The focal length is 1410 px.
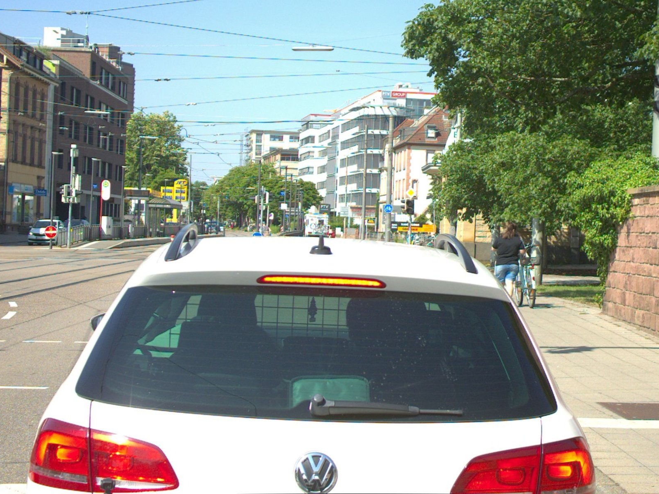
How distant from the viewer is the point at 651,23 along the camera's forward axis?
26370mm

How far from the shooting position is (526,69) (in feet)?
83.7

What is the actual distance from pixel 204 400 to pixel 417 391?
56 cm

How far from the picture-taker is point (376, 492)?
3573mm

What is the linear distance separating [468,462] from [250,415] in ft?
1.89

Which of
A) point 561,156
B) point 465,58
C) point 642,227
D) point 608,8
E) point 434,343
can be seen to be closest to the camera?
point 434,343

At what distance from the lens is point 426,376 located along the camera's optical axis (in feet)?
12.3

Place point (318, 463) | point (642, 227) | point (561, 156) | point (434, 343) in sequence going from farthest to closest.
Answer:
point (561, 156) > point (642, 227) > point (434, 343) > point (318, 463)

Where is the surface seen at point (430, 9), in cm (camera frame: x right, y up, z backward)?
(200, 467, -2789)

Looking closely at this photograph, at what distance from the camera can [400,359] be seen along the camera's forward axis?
3.91 metres

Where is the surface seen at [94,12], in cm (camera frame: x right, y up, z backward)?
(-457, 453, -2747)

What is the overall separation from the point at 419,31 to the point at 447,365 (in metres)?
24.6

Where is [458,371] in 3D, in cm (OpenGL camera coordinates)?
(33, -32, -365)

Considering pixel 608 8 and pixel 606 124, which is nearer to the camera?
pixel 608 8

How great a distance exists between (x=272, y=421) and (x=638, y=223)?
1844 centimetres

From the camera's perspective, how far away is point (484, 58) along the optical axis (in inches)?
1109

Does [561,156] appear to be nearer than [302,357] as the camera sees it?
No

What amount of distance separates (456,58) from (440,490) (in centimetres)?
2463

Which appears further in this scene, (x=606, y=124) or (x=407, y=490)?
(x=606, y=124)

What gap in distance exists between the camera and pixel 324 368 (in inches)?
146

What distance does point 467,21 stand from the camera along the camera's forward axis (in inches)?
1026

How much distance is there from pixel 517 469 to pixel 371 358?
0.48 meters

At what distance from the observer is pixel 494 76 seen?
97.0ft
